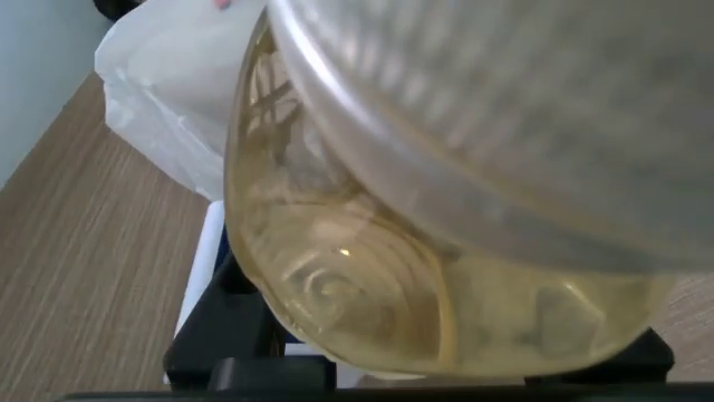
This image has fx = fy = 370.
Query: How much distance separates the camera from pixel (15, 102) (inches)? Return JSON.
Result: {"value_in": 46.2}
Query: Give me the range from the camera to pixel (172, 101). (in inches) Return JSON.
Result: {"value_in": 9.5}
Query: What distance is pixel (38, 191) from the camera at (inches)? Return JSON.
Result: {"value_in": 9.2}
